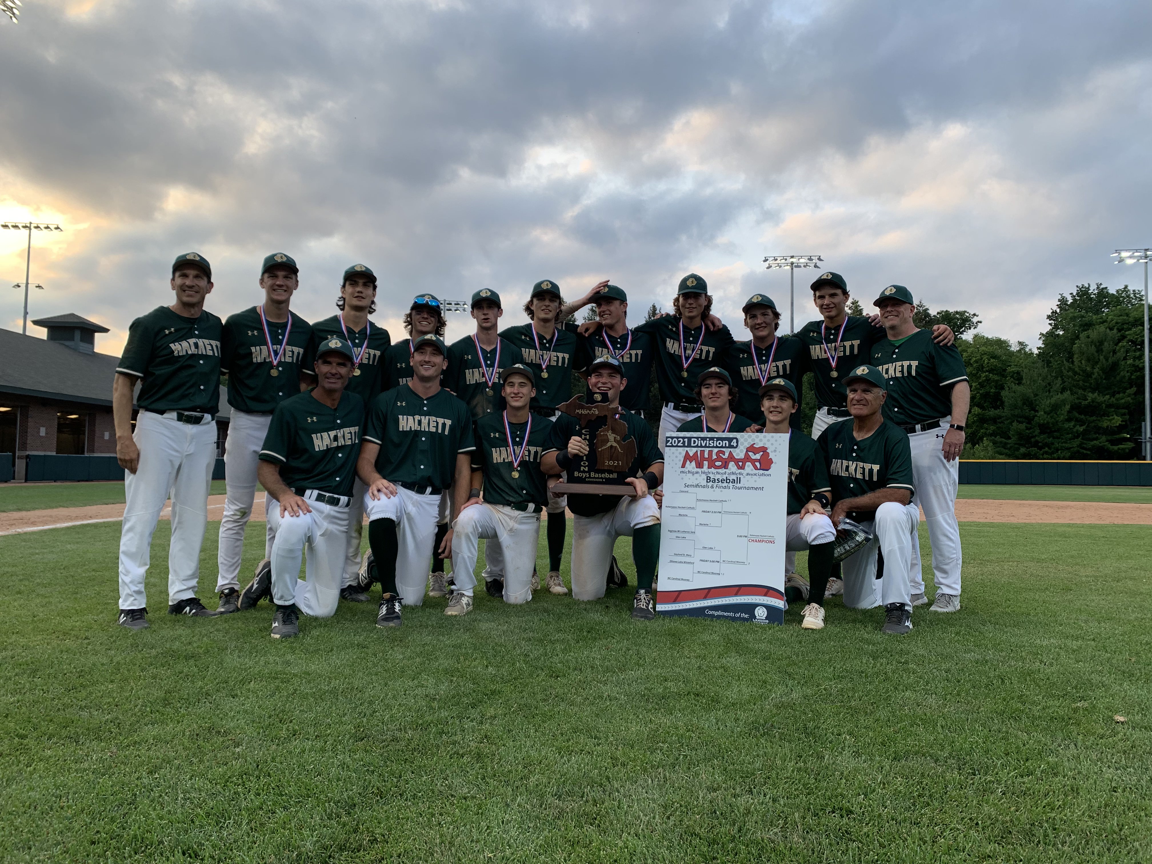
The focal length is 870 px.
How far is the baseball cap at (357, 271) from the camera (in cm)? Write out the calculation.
Edge pixels: (342, 277), (376, 278)
Real size ≈ 19.4 cm
Size in the image = √((376 - 342)² + (278 - 277)²) = 34 px
Distance from the camera = focal length · real size / size in the image = 870 · 19.4 / 34 = 496.4 cm
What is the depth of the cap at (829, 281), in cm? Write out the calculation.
Edge pixels: (810, 284), (847, 286)
Real size ≈ 20.6 cm
Size in the image = √((847 - 810)² + (286 - 284)²) = 37 px
Distance from the camera = focal length · real size / size in the image = 870 · 20.6 / 37 = 484.4 cm
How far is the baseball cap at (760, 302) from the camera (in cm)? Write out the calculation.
Edge pixels: (741, 309), (777, 310)
Real size ≈ 20.3 cm
Size in the image = √((777 - 741)² + (310 - 309)²) = 36 px
Distance from the camera = focal length · real size / size in the image = 870 · 20.3 / 36 = 490.6 cm
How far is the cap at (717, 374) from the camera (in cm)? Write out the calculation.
Edge pixels: (697, 378), (731, 379)
Real size ≈ 17.6 cm
Size in the image = √((731 - 697)² + (379 - 378)²) = 34 px
Distance from the camera = focal length · real size / size in the image = 870 · 17.6 / 34 = 450.4 cm
